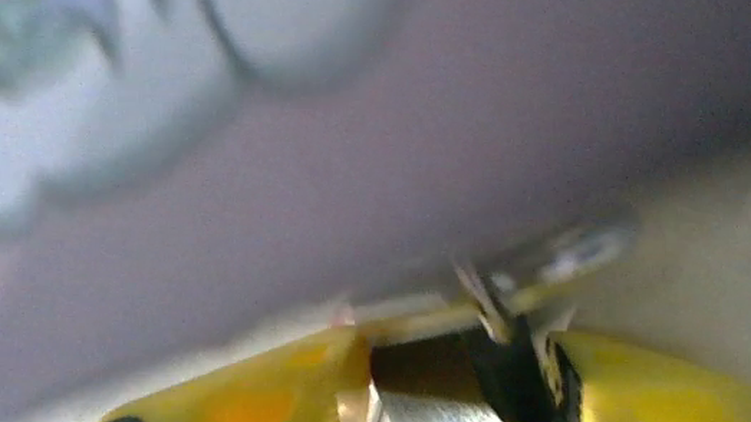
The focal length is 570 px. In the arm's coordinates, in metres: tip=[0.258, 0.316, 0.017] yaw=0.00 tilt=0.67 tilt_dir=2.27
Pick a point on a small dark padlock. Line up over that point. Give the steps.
Small dark padlock: at (510, 385)
Going straight down, the gripper lands at: (460, 348)
Gap right in the image ≈ 0.011 m
Gap up in the image ≈ -0.002 m
Image right, in the arm's axes = (cos(yaw), sin(yaw)) = (cos(0.00), sin(0.00)) = (1.000, 0.000)
Image up, in the arm's axes = (-sin(yaw), cos(yaw)) = (0.000, 1.000)
Move = gap right × image right + gap up × image up = 0.011 × (1.000, 0.000) + (-0.002) × (0.000, 1.000) = (0.011, -0.002) m
New position = tip + move = (0.258, 0.316) + (0.011, -0.002) = (0.269, 0.314) m
Distance to move = √(0.011² + (-0.002)²) = 0.011 m
Already lined up (within 0.02 m)? 0.011 < 0.02, so yes
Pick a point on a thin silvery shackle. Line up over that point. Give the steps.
Thin silvery shackle: at (573, 253)
Going straight down, the gripper lands at: (460, 348)
Gap right in the image ≈ 0.018 m
Gap up in the image ≈ 0.016 m
Image right, in the arm's axes = (cos(yaw), sin(yaw)) = (cos(0.00), sin(0.00)) = (1.000, 0.000)
Image up, in the arm's axes = (-sin(yaw), cos(yaw)) = (0.000, 1.000)
Move = gap right × image right + gap up × image up = 0.018 × (1.000, 0.000) + 0.016 × (0.000, 1.000) = (0.018, 0.016) m
New position = tip + move = (0.258, 0.316) + (0.018, 0.016) = (0.276, 0.332) m
Distance to move = √(0.018² + 0.016²) = 0.024 m
Already lined up (within 0.02 m)? 0.024 ≥ 0.02, so no
